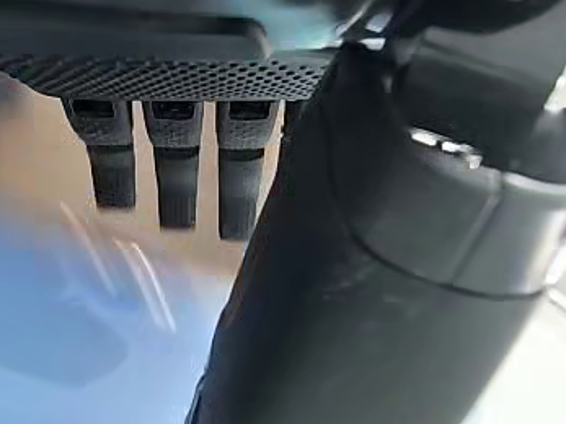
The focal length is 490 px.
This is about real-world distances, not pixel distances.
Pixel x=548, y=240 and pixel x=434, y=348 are two centimetres apart.
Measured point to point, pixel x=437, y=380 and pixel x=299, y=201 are three centimetres apart.
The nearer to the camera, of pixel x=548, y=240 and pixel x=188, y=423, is pixel x=548, y=240.
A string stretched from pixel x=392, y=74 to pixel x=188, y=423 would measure seven centimetres.
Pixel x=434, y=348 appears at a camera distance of six centimetres.
